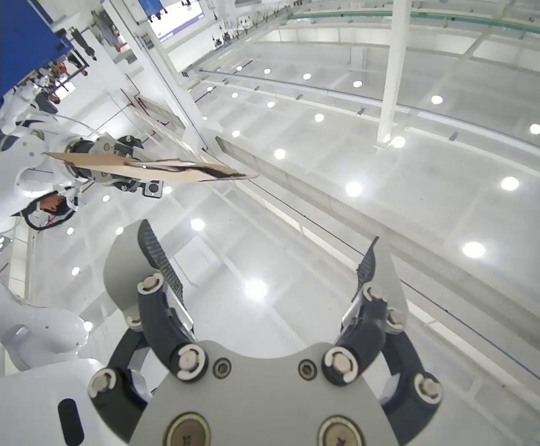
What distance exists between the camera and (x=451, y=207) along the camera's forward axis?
3262mm

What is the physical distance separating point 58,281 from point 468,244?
9.952 m

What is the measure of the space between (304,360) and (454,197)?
4.584 m

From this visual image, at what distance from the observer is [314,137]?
485.7 centimetres

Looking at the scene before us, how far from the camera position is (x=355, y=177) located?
4.186 meters

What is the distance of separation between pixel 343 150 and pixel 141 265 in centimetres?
500.4

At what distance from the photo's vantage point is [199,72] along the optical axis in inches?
245.01

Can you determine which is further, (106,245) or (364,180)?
(106,245)

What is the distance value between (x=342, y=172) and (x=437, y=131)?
67.51 inches

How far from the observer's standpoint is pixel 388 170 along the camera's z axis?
386.6 cm

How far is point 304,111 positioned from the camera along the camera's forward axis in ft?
16.958

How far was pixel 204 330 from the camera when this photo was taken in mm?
5201

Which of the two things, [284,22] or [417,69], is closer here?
[417,69]

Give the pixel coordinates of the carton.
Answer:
(139, 167)

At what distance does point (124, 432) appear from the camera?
2.16 inches

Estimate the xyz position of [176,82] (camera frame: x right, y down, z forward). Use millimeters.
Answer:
(-2533, -4274, 5727)

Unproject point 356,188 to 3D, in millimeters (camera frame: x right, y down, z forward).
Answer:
(1940, -835, 4149)
